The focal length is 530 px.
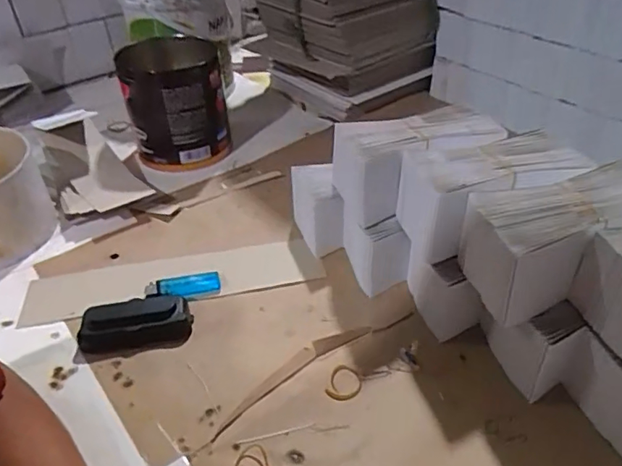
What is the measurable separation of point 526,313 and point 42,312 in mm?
485

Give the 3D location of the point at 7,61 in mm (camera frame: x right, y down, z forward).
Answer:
(-567, -322, 987)

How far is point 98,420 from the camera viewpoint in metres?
0.460

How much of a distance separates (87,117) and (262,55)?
372 mm

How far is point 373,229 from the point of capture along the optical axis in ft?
1.794

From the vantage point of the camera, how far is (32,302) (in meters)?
0.580

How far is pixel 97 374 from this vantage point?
1.641ft

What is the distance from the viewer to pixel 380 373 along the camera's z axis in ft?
1.629

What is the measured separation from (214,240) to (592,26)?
22.58 inches

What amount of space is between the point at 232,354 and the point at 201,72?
1.338ft

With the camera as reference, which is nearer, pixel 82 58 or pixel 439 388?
pixel 439 388

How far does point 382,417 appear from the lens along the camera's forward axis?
0.458 metres

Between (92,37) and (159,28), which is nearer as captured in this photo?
(159,28)

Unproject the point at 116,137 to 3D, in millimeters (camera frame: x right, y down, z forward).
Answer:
(-328, -162, 894)

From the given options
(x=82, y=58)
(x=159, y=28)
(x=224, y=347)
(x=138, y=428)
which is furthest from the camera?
(x=82, y=58)

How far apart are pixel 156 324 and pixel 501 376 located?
33.5 cm

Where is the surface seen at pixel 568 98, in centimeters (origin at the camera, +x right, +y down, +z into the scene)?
(37.6, -19.7, 77.2)

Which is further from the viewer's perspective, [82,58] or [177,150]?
[82,58]

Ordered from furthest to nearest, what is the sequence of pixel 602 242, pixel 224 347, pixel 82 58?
1. pixel 82 58
2. pixel 224 347
3. pixel 602 242

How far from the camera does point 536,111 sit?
803 millimetres

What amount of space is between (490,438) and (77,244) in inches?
20.55

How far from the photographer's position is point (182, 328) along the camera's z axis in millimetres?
533

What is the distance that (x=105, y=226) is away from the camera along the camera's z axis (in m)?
0.697
